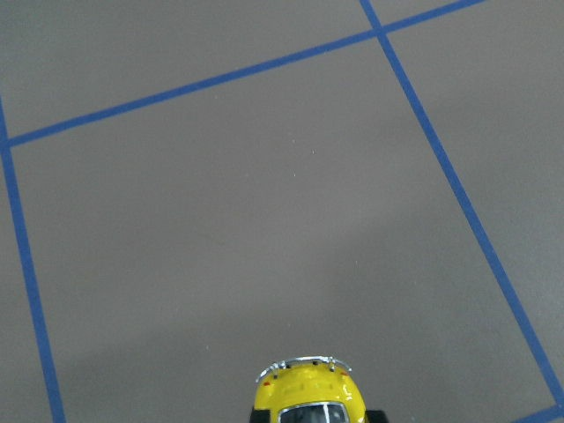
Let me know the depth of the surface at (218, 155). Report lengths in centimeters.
Approx. 39.1 cm
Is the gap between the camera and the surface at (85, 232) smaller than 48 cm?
Yes
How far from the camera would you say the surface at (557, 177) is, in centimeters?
Approx. 38.0 cm
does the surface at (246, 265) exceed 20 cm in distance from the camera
Yes
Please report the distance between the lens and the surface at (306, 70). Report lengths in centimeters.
Approx. 41.3 cm
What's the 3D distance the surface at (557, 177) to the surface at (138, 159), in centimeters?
Approx. 39.6 cm
